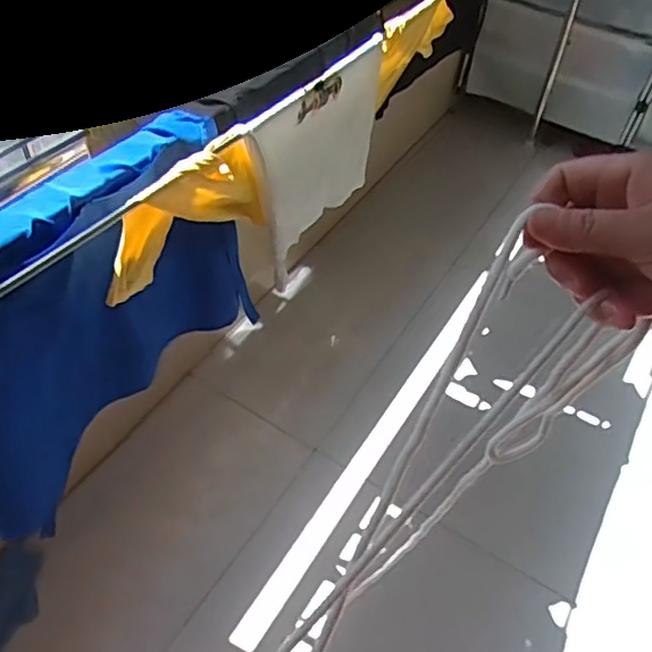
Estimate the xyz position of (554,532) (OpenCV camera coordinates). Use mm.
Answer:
(495, 446, 1377)

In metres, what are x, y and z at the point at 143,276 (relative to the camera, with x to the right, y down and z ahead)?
(-0.232, -0.063, 0.809)

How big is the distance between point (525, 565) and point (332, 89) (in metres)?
1.021

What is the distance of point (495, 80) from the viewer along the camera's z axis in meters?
2.231

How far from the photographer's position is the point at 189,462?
1486 mm

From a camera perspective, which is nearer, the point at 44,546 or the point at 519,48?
the point at 44,546

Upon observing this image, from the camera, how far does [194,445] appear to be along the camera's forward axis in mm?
1519

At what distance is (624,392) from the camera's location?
63.99 inches

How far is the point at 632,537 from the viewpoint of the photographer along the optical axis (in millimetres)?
1371

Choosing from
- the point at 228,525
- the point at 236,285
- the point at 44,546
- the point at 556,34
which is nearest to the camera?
the point at 236,285

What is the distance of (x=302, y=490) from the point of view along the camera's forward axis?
57.45 inches

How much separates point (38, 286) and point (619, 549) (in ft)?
4.115

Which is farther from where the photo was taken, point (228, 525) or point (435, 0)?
point (228, 525)

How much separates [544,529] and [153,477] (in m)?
0.866

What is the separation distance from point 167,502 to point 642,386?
4.015ft

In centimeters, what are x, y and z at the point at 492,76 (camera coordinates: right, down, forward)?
(58.2, -87.2, 222.8)

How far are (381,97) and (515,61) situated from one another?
4.215 feet

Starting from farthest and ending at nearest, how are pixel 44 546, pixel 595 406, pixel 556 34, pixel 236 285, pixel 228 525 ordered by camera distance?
pixel 556 34 → pixel 595 406 → pixel 228 525 → pixel 44 546 → pixel 236 285

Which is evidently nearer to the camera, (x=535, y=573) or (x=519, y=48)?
(x=535, y=573)

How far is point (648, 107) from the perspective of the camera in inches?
82.49

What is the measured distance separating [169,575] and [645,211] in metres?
1.281

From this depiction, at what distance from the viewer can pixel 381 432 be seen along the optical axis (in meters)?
1.523

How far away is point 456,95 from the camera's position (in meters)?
2.285
